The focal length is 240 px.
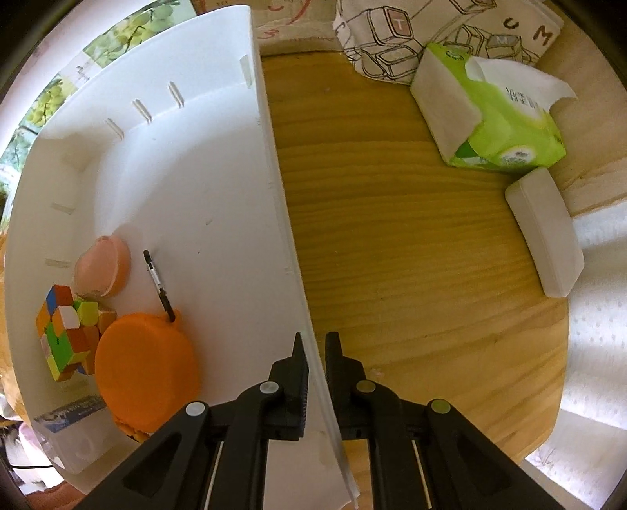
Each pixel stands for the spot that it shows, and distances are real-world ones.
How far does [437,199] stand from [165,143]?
270mm

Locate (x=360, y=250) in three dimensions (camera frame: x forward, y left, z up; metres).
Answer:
(0.201, -0.038, 0.016)

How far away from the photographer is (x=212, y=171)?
0.177 meters

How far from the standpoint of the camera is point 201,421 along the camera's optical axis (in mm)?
61

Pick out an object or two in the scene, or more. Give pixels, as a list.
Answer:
- carabiner (158, 284)
- patterned cloth bag (431, 35)
- white box (544, 235)
- orange round case (144, 372)
- colour cube (66, 334)
- green tissue pack (489, 117)

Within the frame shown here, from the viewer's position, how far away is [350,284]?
0.649ft

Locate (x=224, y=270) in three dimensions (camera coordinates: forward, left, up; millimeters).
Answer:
(166, 64, 0)

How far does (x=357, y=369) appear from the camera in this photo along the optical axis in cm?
9.1

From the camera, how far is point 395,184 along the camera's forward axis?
0.207m

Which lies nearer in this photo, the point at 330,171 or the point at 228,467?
the point at 228,467

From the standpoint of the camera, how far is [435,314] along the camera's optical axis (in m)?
0.195

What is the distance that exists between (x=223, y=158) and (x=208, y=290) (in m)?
0.108

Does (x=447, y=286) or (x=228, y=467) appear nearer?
(x=228, y=467)

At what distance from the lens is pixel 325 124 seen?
0.215 m

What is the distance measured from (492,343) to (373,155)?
0.224 metres

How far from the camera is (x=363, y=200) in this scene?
0.673ft

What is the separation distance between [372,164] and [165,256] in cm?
19.8
